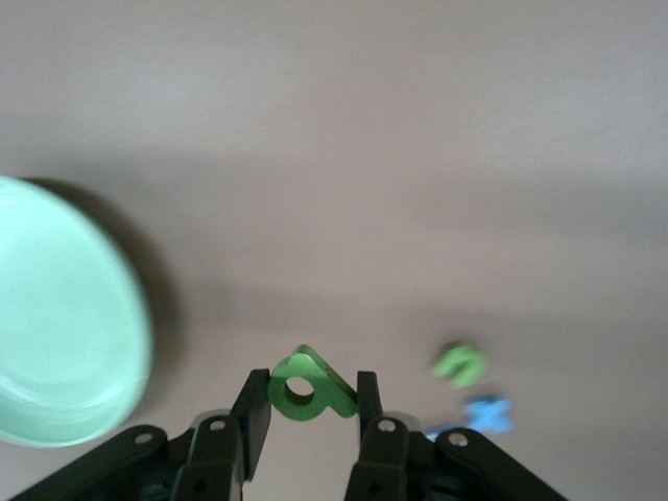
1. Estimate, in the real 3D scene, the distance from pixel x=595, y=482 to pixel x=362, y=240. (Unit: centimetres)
23.2
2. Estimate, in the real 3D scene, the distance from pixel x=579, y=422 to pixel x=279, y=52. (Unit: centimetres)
30.0
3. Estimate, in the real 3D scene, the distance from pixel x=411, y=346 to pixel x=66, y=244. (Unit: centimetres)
24.4
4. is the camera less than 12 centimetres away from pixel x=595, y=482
Nope.
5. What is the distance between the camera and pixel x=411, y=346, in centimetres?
26.6
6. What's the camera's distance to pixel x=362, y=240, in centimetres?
25.2
